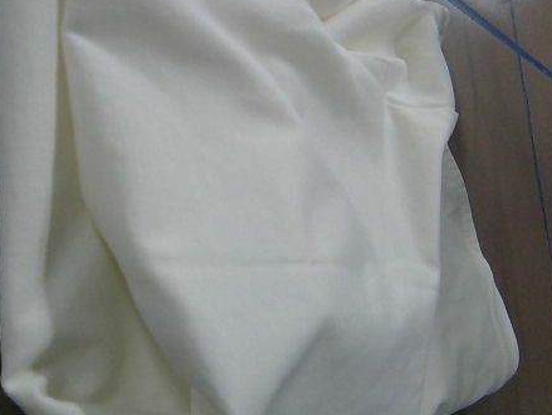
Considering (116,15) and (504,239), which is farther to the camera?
(504,239)

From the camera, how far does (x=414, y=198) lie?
0.320m

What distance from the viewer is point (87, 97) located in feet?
0.612

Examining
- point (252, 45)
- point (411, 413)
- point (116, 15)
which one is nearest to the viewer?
point (116, 15)

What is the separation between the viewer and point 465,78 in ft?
1.662

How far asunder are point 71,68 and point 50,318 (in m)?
0.080

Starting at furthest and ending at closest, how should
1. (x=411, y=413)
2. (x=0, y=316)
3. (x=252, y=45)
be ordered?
(x=411, y=413) → (x=252, y=45) → (x=0, y=316)

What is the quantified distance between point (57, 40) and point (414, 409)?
0.235m

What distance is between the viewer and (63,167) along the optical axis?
18.8 centimetres

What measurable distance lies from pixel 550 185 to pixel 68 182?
570 mm

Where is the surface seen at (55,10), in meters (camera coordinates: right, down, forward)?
(-0.070, -0.063, 0.184)

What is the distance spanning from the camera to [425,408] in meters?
0.328

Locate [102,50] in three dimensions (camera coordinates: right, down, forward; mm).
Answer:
(-58, -52, 193)

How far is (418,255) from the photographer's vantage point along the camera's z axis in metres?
0.307

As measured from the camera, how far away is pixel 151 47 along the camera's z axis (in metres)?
0.208

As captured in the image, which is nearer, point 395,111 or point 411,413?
point 411,413

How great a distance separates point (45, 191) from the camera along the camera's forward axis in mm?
176

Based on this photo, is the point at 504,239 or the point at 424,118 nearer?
the point at 424,118

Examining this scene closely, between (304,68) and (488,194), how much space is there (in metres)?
0.283

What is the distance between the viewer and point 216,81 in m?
0.231

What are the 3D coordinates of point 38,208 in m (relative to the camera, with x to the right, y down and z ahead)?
(-0.072, 0.000, 0.174)

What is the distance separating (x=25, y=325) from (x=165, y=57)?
105mm

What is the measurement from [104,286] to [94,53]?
0.077m
